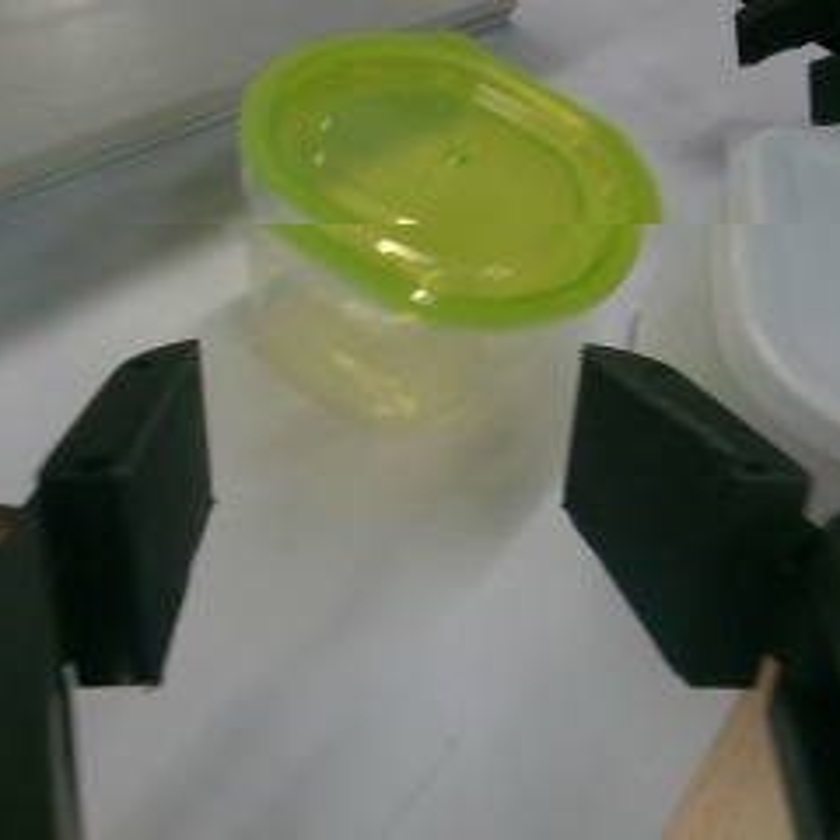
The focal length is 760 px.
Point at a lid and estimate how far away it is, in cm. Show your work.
Pixel: (470, 183)
Edge pixels: (263, 74), (615, 283)
Size in the image = √((615 − 263)² + (283 − 74)²) = 409 px
Actual size ≈ 9.9 cm
Distance = focal length × actual size ÷ size in the image = 760 × 9.9 ÷ 409 = 18.4 cm
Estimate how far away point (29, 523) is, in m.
0.076
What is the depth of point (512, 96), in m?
0.209
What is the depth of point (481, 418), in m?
0.223
